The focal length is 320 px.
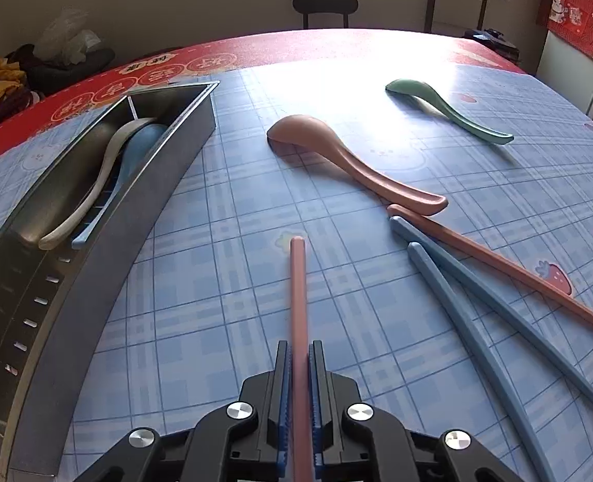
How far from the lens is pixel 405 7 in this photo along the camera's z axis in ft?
3.57

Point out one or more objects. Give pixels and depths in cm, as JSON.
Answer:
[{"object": "blue spoon", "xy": [135, 151], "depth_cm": 21.0}, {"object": "long steel tray", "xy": [41, 297], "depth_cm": 14.8}, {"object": "white spoon", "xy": [93, 193], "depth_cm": 19.0}, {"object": "blue checked tablecloth", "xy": [208, 213], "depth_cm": 18.6}]

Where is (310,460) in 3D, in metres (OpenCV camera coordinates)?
(0.005, 0.081, 0.098)

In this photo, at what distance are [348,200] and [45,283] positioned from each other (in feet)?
0.65

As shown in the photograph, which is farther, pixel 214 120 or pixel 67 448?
pixel 214 120

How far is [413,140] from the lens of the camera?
237mm

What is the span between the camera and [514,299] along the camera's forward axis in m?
0.14

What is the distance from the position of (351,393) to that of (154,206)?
0.15 metres

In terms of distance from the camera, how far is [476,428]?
101mm

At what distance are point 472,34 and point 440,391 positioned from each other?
1484mm

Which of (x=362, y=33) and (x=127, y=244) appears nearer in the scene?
(x=127, y=244)

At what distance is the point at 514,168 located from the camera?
0.719 feet

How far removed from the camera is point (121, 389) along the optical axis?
0.382ft

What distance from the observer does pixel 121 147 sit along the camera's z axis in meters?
0.21

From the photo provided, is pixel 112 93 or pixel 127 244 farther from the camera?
pixel 112 93

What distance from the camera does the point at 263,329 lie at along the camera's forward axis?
0.449 feet

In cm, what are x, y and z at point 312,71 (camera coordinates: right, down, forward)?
(1.9, -20.2, 34.0)
